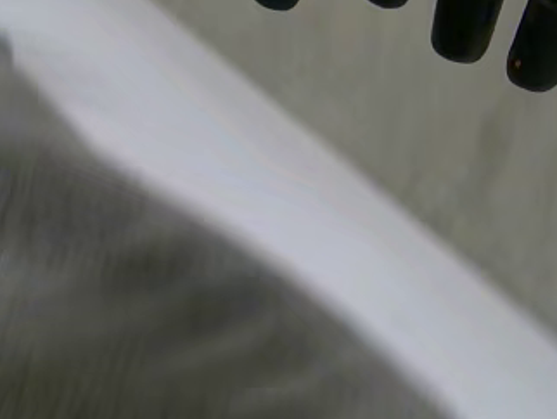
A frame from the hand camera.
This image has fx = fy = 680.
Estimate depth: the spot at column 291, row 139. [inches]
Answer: 28.1 inches.
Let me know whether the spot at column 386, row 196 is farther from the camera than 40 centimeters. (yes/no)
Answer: Yes.
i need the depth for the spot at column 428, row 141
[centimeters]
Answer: 70.2 centimeters.
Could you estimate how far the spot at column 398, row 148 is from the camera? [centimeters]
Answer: 71.8 centimeters.
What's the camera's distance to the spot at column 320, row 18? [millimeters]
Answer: 763 millimeters.
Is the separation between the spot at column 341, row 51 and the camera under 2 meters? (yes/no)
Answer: Yes.
